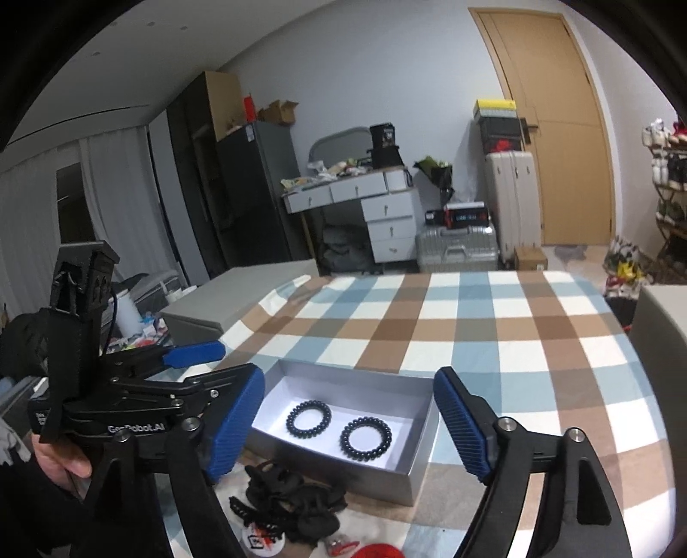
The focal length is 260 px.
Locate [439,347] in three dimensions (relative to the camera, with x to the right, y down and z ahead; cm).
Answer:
(12.3, 6.7, 34.5)

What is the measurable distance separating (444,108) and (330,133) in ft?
3.17

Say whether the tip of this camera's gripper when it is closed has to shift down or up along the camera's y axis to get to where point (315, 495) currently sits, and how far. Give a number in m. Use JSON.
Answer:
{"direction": "down", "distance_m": 0.105}

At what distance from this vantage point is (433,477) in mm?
181

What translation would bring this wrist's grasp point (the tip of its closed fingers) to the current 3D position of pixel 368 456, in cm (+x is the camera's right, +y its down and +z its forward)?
(1.6, 10.8, 8.3)

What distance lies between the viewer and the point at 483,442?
6.7cm

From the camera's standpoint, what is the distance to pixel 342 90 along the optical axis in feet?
5.62

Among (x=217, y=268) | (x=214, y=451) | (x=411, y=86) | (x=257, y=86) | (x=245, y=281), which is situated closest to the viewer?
(x=214, y=451)

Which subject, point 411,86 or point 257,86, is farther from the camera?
point 257,86

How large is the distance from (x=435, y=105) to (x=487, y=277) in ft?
5.89

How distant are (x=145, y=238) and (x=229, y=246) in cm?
140.3

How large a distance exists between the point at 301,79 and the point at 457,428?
2.66 metres

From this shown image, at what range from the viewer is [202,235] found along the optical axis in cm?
248.3

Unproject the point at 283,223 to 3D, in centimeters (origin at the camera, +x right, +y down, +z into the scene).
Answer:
(-52.9, -58.8, 198.5)

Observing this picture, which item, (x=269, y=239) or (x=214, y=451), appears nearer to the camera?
(x=214, y=451)

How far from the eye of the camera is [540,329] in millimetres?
309

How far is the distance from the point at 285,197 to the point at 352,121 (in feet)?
2.81

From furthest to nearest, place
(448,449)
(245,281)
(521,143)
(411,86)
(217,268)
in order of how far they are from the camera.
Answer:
(217,268) > (411,86) > (521,143) > (245,281) > (448,449)

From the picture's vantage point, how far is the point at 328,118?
6.153 feet

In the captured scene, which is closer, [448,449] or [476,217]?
[448,449]

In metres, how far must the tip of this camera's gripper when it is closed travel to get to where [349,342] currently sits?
0.28

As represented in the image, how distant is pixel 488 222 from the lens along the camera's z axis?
125.2 cm

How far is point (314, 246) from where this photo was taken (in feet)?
7.30

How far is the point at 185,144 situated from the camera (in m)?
2.03

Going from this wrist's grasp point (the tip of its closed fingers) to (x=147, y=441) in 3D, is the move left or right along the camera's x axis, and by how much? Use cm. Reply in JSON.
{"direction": "left", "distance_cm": 7.0}

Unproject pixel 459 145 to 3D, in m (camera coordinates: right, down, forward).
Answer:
(0.824, -1.152, 1.634)

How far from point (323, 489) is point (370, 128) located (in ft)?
6.05
